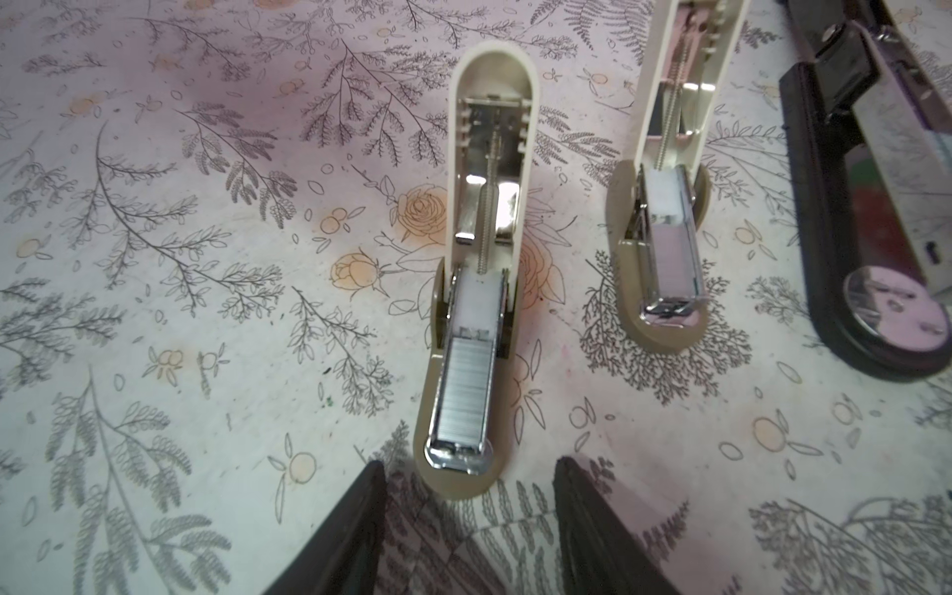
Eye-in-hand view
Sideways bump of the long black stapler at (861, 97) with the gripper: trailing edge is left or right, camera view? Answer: Left
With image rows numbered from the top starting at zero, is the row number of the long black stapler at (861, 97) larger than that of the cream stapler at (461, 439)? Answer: No
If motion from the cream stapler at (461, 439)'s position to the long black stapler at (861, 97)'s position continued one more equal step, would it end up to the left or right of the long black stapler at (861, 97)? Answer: Right
